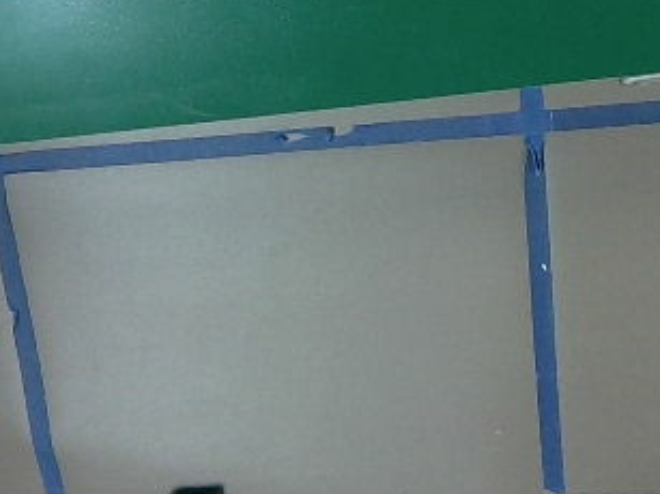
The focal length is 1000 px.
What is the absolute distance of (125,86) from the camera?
37.3 cm

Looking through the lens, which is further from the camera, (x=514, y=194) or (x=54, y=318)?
(x=54, y=318)

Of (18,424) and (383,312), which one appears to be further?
(18,424)

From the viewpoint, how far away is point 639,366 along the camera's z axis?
0.460 meters

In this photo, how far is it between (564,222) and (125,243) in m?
0.200

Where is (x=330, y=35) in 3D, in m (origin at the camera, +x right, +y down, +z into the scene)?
(0.000, -0.076, 0.355)

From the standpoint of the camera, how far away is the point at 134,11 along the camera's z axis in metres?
0.364

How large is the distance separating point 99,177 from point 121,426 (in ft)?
0.413

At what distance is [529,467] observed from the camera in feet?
1.597

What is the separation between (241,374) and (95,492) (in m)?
0.101

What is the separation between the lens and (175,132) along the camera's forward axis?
0.453 metres

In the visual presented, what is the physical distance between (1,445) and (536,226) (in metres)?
0.284

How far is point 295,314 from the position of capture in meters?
0.476

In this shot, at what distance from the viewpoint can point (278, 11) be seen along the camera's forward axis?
1.166 ft

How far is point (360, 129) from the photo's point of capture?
440mm

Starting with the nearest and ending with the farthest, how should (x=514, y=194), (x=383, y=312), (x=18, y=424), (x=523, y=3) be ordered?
(x=523, y=3)
(x=514, y=194)
(x=383, y=312)
(x=18, y=424)

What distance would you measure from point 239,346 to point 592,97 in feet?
0.660

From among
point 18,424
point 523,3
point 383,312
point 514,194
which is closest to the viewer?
point 523,3

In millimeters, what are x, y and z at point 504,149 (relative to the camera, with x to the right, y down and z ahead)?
(76, -43, 433)

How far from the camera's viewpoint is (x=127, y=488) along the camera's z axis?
52.3 centimetres

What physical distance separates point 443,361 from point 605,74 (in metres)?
0.179

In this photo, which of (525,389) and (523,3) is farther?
(525,389)

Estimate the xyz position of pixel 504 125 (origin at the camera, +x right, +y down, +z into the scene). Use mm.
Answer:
(76, -53, 429)
